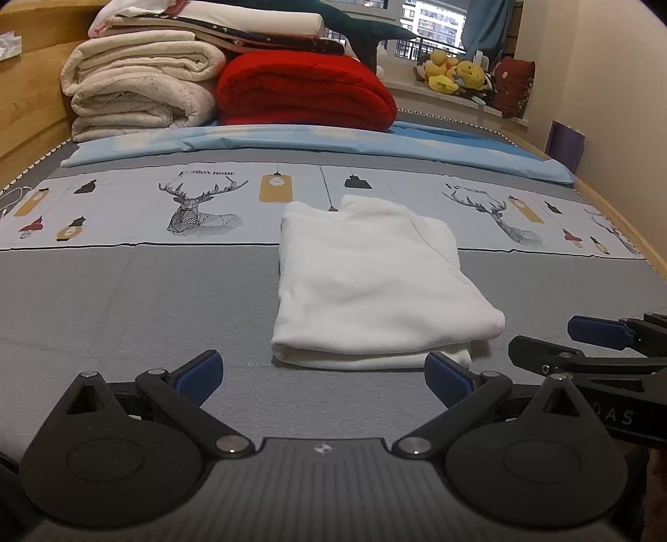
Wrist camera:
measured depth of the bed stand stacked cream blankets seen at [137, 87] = 0.69 meters.
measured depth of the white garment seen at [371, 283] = 0.33 meters.
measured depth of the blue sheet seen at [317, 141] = 0.78 meters.
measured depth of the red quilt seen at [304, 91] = 0.82 meters.
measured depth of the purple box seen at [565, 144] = 1.16 meters.
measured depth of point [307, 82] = 0.80 meters.
